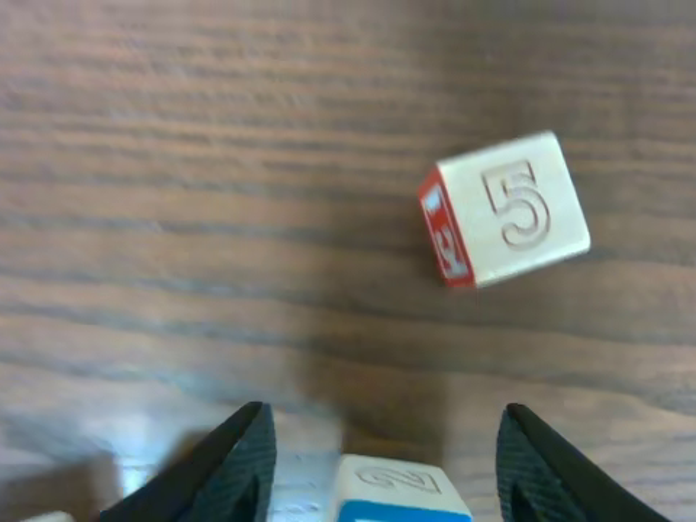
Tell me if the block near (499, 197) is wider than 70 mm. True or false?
false
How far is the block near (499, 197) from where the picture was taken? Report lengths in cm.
The block near (499, 197) sits about 10.8 cm away.
